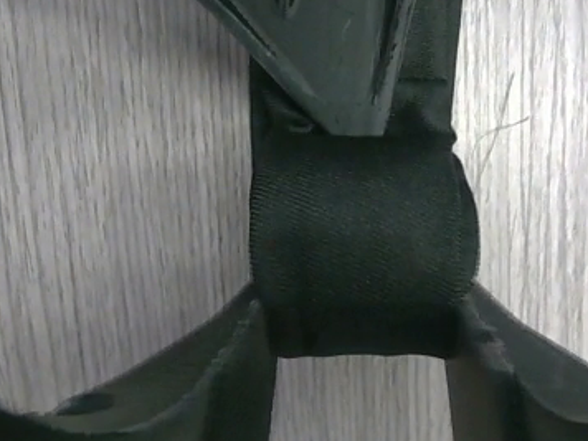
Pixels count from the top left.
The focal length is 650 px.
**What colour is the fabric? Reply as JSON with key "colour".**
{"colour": "black"}

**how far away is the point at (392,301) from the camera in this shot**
4.6 inches

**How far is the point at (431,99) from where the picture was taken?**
5.7 inches

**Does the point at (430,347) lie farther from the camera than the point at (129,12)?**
nope

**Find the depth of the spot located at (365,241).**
4.6 inches

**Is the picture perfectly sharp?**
No, somewhat blurry

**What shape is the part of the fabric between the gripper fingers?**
Roughly square

